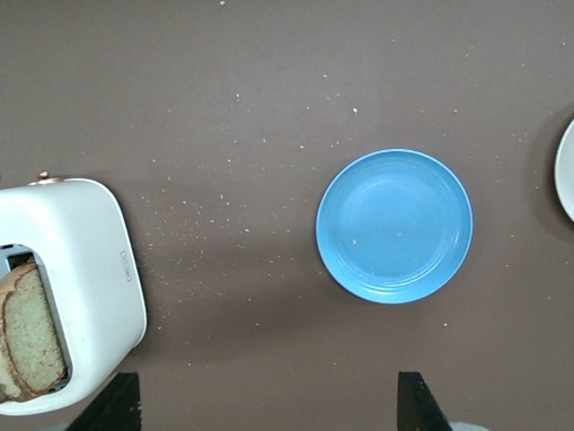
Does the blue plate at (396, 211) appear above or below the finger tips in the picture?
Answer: above
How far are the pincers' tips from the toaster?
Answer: 337 mm
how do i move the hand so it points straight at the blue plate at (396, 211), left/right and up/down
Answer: right: 136 mm, then up: 33 mm
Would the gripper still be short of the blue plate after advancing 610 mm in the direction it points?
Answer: no
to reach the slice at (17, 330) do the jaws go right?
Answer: no
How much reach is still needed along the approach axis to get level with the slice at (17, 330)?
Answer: 193 mm
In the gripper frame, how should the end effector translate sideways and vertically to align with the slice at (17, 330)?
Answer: left: 224 mm, then down: 50 mm
